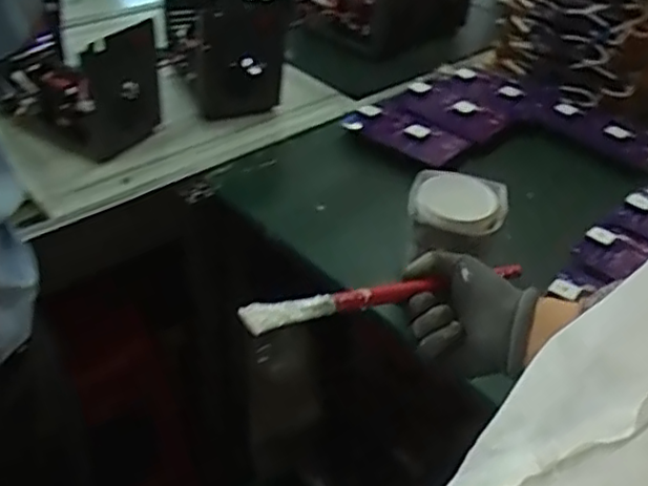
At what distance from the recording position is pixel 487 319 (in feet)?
1.734

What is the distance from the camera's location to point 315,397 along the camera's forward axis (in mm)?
1337

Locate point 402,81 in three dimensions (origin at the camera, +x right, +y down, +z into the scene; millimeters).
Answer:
(152, -312, 1320)

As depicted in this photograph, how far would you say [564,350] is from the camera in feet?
1.086

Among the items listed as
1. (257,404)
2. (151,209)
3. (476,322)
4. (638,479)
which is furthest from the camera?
(257,404)

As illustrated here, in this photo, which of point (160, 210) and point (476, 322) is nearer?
point (476, 322)

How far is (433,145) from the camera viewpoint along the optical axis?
1125 mm

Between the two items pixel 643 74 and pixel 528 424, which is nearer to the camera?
pixel 528 424

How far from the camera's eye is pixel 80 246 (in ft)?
3.003

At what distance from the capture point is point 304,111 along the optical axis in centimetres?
119.2

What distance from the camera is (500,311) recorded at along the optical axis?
1.735 feet

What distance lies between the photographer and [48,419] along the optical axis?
1047 mm

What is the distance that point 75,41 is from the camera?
137.7cm

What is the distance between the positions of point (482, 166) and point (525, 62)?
0.360 meters

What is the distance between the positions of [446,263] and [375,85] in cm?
79.9

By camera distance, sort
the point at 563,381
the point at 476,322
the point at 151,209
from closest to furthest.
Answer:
the point at 563,381, the point at 476,322, the point at 151,209

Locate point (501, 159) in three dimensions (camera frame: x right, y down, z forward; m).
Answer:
(0.294, -0.139, 1.139)

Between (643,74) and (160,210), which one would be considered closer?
(160,210)

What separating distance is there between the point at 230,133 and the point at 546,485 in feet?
3.029

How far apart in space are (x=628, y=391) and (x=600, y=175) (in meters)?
0.957

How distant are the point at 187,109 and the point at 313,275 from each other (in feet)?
1.152

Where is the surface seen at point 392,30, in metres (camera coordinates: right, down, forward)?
(0.146, -0.454, 1.465)

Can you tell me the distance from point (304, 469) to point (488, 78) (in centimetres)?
85.1
